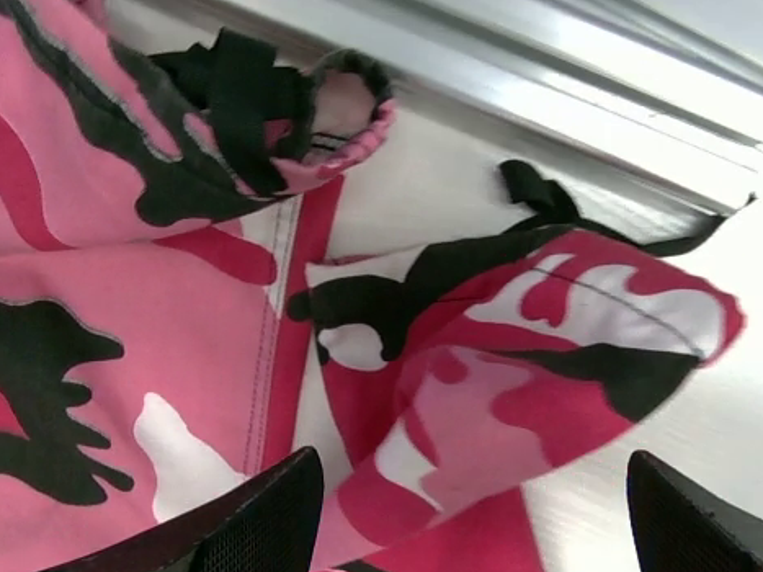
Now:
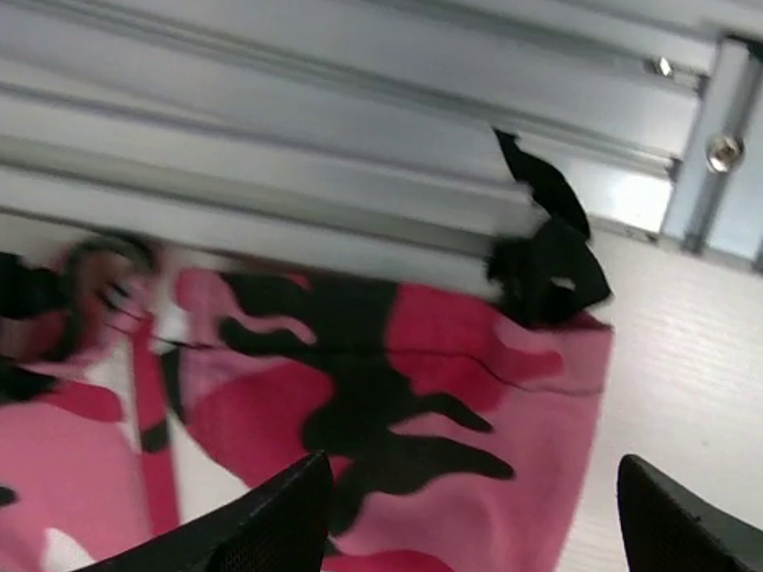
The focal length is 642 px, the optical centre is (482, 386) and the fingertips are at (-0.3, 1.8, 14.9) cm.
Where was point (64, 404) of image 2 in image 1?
[209, 256]
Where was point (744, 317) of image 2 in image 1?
out of view
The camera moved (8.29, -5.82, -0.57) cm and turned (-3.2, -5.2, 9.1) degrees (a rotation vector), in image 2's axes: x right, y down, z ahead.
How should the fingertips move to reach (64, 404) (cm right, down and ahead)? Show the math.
Same point in image 1: (209, 256)
Lens distortion: small
Corrected for the turn = (209, 256) rotated by (3.2, 5.2, -9.1) degrees = (253, 263)
Disparity in x = 253 − 64 = 189 px
Pixels from centre = 253 − 482 = -229 px
Depth = (focal length × move right − pixels from centre × move ahead) ÷ disparity = (642 × 8.29 − (-229) × (-0.57)) ÷ 189 = (5322.18 − 130.53) ÷ 189 = 5191.65 ÷ 189 = 27.5 cm
Right of the camera ≈ -18.2 cm
Down from the camera ≈ 0.8 cm
From the fingertips = (right, down, depth) − fingertips = (-18.2, 0.8, 27.5) − (-0.3, 1.8, 14.9) = (-17.9, -1.0, 12.6) cm
Between the fingers? no
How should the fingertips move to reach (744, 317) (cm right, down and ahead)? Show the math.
Same point in image 1: out of view, so can't triangulate
Depth by eye ≈ 23.7 cm
Right of the camera = (x − centre x) × depth ÷ focal length = (744 − 482) × 23.7 ÷ 642 = 9.7 cm
Down from the camera = (y − centre y) × depth ÷ focal length = (317 − 386) × 23.7 ÷ 642 = -2.5 cm
From the fingertips = (right, down, depth) − fingertips = (9.7, -2.5, 23.7) − (-0.3, 1.8, 14.9) = (10.0, -4.3, 8.8) cm
Between the fingers? no
